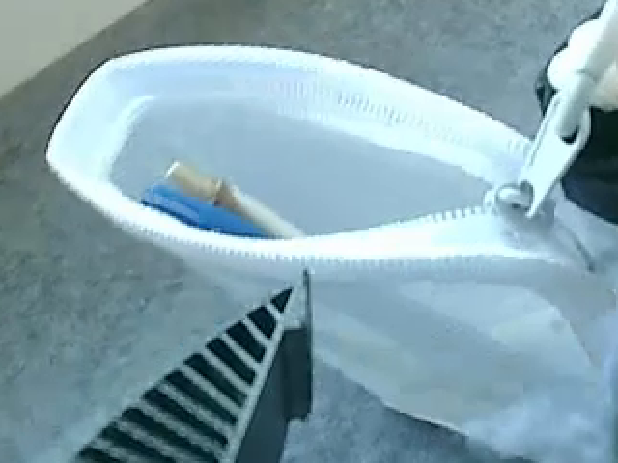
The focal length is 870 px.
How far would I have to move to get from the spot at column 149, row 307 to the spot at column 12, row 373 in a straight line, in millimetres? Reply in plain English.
The 3D distance between the spot at column 149, row 307 and the spot at column 12, row 373 comes to 69 millimetres.

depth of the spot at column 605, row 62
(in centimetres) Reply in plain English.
The depth of the spot at column 605, row 62 is 12.7 centimetres.

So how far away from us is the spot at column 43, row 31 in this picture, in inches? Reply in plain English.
Relative to the camera, the spot at column 43, row 31 sits at a depth of 22.8 inches.

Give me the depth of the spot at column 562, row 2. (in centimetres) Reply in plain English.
The distance from the camera to the spot at column 562, row 2 is 46.4 centimetres.

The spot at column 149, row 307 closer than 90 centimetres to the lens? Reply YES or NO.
YES.

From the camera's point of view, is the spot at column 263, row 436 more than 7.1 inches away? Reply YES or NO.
NO.

